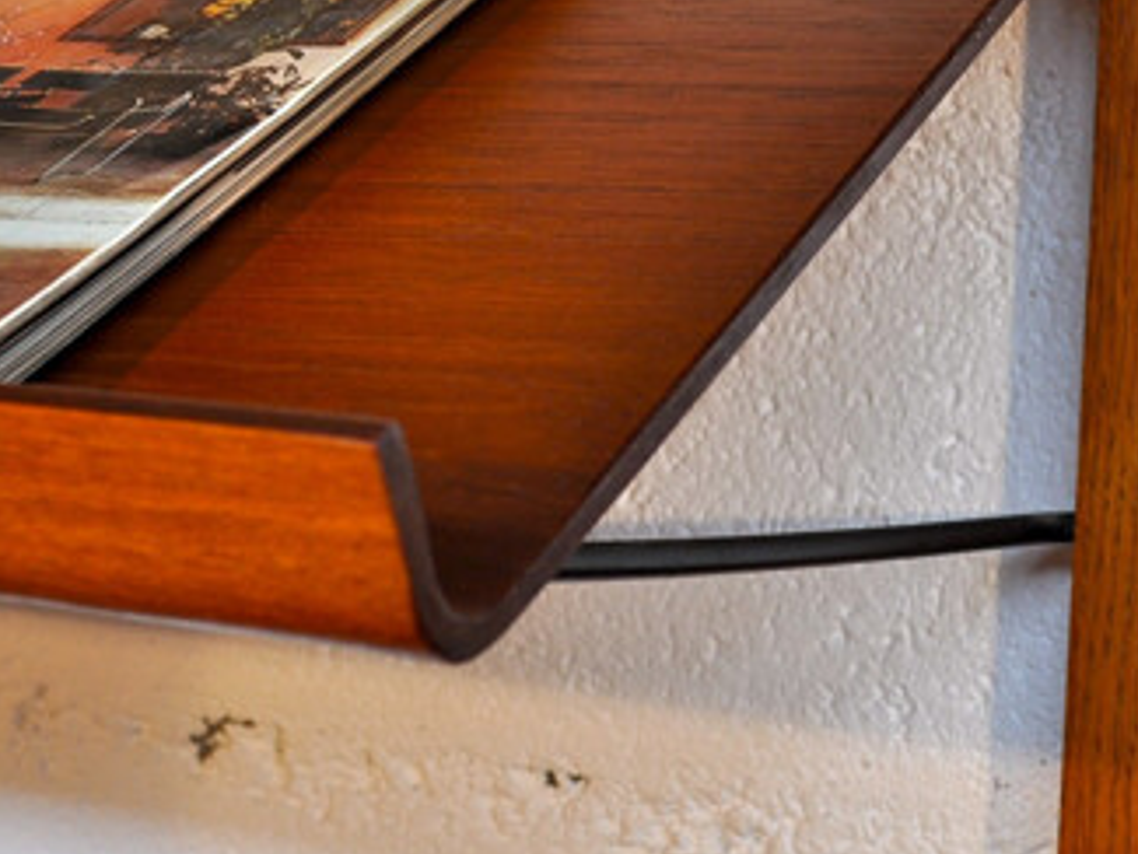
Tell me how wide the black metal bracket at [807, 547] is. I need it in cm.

0.8 cm

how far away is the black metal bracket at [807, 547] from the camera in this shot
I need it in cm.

97.4 cm

